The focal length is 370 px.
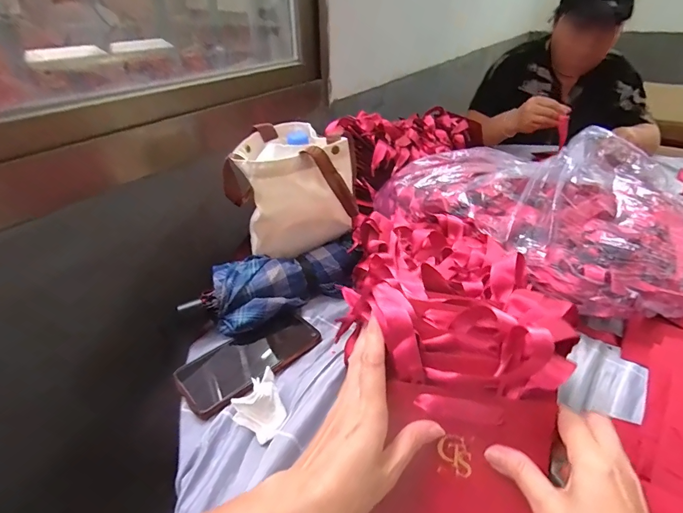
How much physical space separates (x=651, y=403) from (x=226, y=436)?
16.00 inches

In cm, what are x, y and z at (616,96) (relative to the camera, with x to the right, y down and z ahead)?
(79.1, -46.1, 106.9)

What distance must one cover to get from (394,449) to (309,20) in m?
0.78

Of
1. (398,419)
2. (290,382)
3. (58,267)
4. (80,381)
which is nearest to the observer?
(398,419)

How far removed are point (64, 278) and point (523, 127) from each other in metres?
1.01

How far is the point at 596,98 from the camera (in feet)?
3.58

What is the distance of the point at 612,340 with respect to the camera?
0.47 meters

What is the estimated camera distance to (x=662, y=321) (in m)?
0.46

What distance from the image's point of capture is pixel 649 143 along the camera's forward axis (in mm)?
1030

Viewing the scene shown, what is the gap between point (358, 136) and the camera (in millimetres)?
717

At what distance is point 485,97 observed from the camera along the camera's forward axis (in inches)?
45.08

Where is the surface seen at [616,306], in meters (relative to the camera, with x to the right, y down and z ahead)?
(0.324, 0.059, 0.438)

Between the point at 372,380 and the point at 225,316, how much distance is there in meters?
0.26

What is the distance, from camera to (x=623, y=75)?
3.434 ft

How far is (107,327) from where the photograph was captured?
58.6 centimetres

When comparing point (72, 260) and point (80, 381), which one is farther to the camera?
point (80, 381)

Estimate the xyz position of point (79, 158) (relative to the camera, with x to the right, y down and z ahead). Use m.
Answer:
(-0.330, -0.123, 0.469)

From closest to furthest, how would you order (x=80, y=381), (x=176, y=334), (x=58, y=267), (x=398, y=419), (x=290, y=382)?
1. (x=398, y=419)
2. (x=290, y=382)
3. (x=58, y=267)
4. (x=80, y=381)
5. (x=176, y=334)

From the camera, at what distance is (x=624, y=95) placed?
1062 millimetres

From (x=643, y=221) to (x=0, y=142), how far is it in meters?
0.74

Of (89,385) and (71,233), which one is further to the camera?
(89,385)

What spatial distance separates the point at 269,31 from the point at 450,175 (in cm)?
57.8
